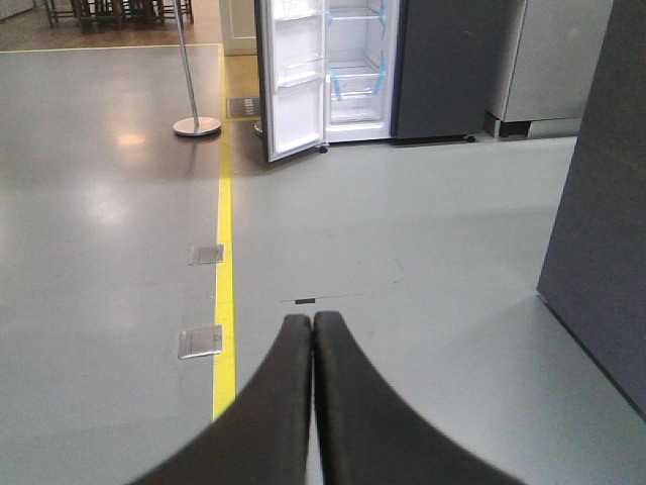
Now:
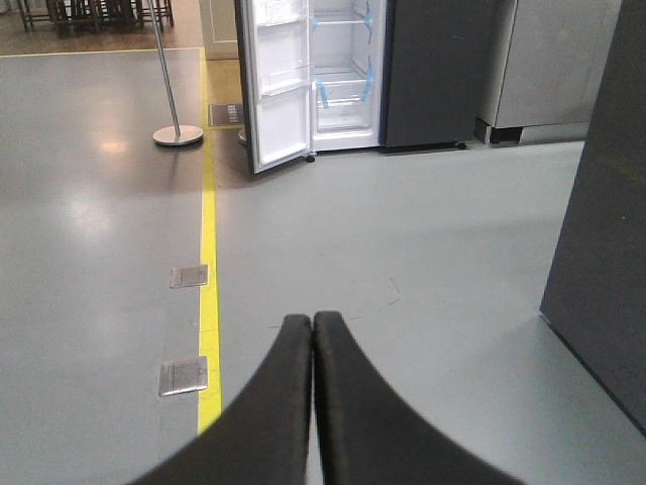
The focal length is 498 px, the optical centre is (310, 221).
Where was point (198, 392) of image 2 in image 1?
[214, 356]
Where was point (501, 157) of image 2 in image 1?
[508, 150]
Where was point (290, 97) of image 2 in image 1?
[305, 89]
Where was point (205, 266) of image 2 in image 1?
[221, 246]
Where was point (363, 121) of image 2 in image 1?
[375, 114]
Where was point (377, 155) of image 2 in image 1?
[387, 146]
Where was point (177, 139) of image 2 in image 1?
[195, 130]
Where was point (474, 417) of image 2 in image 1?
[470, 383]
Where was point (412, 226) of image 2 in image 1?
[419, 213]
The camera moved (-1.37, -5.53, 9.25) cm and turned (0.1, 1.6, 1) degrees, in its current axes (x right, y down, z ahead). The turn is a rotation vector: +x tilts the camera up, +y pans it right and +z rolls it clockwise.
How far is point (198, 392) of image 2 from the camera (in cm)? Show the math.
Same point in image 1: (214, 356)
Lens distortion: small
Without the rotation = (214, 356) rotated by (-0.1, -1.6, -1) degrees = (202, 359)
Shift in y = 359 - 392 = -33 px
Pixels from centre = 359 - 221 = 138 px
Depth = (focal length * move down - pixels from centre * move ahead) / shift = (498 * (-5.53) - 138 * 9.25) / (-33) = (-2753.94 - 1276.5) / (-33) = -4030.44 / (-33) = 122.1 cm
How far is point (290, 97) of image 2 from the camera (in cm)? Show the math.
Same point in image 1: (305, 89)
Lens distortion: small
Without the rotation = (305, 89) rotated by (-0.1, -1.6, -1) degrees = (289, 90)
Shift in y = 90 - 97 = -7 px, too small to triangulate
Estimated depth ≈ 220.5 cm
